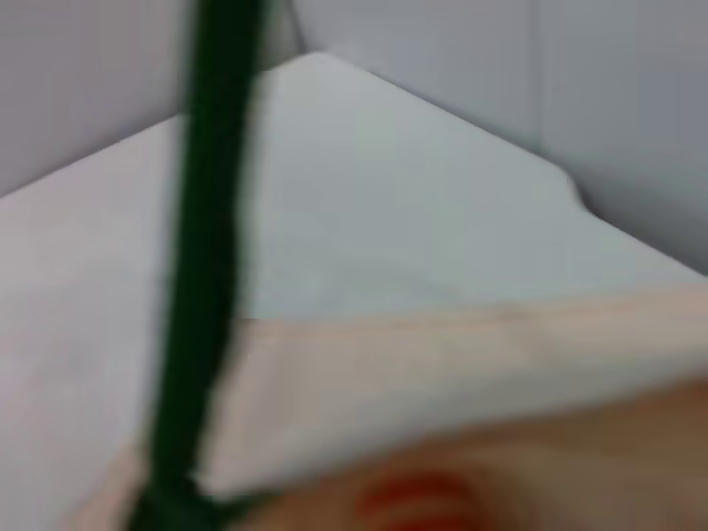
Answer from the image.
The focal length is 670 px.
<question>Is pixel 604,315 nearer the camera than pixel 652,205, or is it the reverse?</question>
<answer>pixel 604,315</answer>
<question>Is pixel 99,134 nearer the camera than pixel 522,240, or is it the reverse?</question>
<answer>pixel 522,240</answer>
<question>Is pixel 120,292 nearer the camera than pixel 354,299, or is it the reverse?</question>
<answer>pixel 354,299</answer>
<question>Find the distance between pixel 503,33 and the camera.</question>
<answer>47.7 cm</answer>
